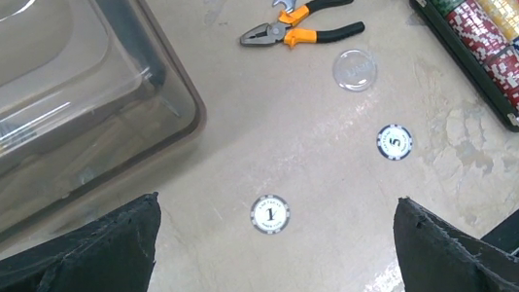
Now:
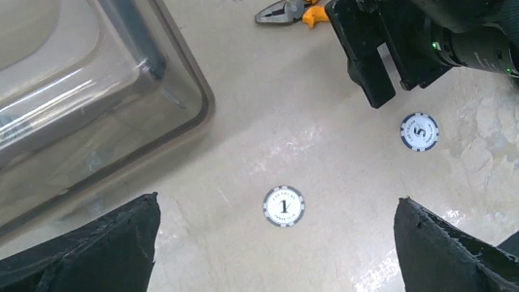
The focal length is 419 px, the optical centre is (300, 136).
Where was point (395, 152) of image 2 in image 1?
[372, 161]
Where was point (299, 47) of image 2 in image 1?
[281, 66]
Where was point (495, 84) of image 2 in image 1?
[461, 97]
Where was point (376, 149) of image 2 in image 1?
[355, 159]
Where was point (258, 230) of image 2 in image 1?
[246, 237]
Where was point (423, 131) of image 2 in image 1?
[398, 141]
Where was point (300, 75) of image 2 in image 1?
[283, 91]
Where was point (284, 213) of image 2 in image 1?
[270, 221]
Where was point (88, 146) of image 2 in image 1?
[91, 150]
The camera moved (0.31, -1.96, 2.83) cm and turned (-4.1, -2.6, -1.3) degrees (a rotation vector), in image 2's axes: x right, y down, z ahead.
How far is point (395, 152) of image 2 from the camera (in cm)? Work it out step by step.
Same point in image 1: (372, 161)
Lens distortion: small
Corrected for the turn = (372, 161) rotated by (4.1, 2.6, 1.3) degrees = (391, 133)
Parallax in y = 133 - 152 = -19 px
Pixels from centre = 133 - 136 = -3 px
Depth = (focal length × move down - pixels from centre × move ahead) / parallax = (419 × (-1.96) - (-3) × 2.83) / (-19) = (-821.24 - (-8.49)) / (-19) = -812.75 / (-19) = 42.8 cm
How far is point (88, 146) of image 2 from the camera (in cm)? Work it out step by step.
Same point in image 1: (91, 150)
Lens distortion: small
Corrected for the turn = (91, 150) rotated by (4.1, 2.6, 1.3) degrees = (114, 116)
Parallax in y = 116 - 146 = -30 px
Pixels from centre = 116 - 136 = -20 px
Depth = (focal length × move down - pixels from centre × move ahead) / parallax = (419 × (-1.96) - (-20) × 2.83) / (-30) = (-821.24 - (-56.6)) / (-30) = -764.64 / (-30) = 25.5 cm
